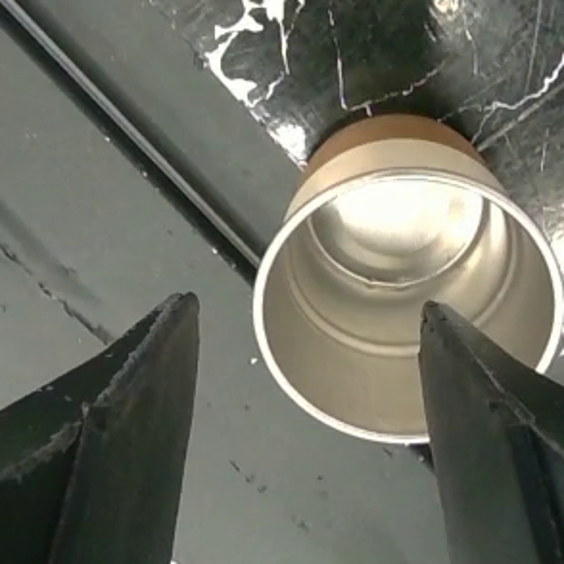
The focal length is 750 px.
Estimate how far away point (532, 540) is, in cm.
7.3
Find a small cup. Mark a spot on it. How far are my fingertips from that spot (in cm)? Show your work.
Where the fingertips would meet: pixel (303, 321), depth ≈ 14.9 cm
Small cup: pixel (401, 223), depth ≈ 26.9 cm
Ahead = object depth - fingertip depth = 26.9 - 14.9 = 12.0 cm
Right of the fingertips ≈ 3.4 cm
Down from the fingertips ≈ -1.9 cm
Distance = sqrt(ahead^2 + right^2 + down^2) = sqrt(12.0^2 + 3.4^2 + (-1.9)^2) = 12.6 cm
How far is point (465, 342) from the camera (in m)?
0.12
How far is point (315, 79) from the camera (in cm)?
25.3
